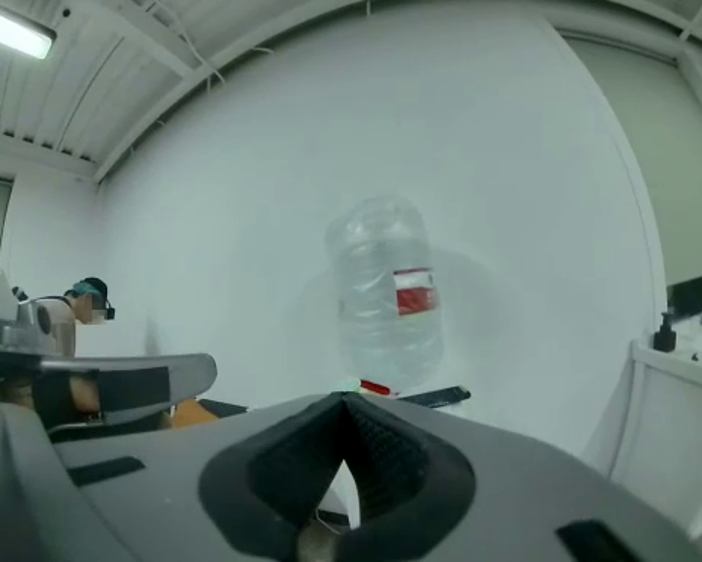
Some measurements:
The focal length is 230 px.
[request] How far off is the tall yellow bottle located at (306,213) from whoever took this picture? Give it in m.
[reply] This photo doesn't show any tall yellow bottle.
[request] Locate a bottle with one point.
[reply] (387,293)
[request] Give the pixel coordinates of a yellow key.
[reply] This image doesn't seem to have a yellow key in it.
